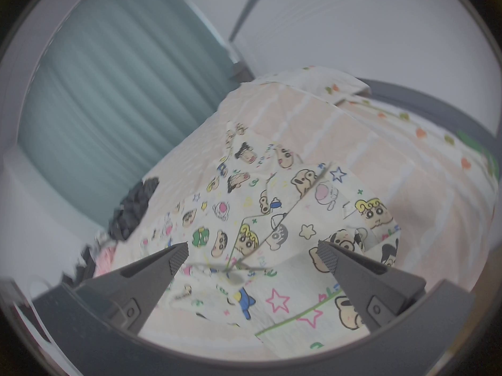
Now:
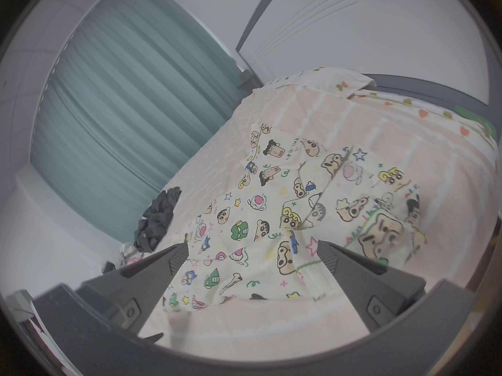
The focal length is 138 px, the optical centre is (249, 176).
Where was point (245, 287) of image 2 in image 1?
[190, 304]
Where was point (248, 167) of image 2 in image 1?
[219, 168]
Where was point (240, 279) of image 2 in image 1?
[190, 292]
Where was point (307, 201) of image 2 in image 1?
[269, 221]
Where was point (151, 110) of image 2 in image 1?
[138, 95]
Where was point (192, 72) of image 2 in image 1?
[184, 58]
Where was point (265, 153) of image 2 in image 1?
[236, 156]
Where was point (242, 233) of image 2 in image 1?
[202, 240]
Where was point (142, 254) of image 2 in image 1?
[115, 244]
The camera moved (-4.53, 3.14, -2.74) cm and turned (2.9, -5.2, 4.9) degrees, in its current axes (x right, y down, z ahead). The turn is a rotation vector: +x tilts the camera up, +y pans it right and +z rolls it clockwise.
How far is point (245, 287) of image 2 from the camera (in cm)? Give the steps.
In image 1: (190, 304)
Lens distortion: too large to triangulate
Estimated depth ≈ 16.9 cm
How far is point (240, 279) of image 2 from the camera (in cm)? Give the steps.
In image 1: (190, 292)
Lens distortion: too large to triangulate
Estimated depth ≈ 20.3 cm
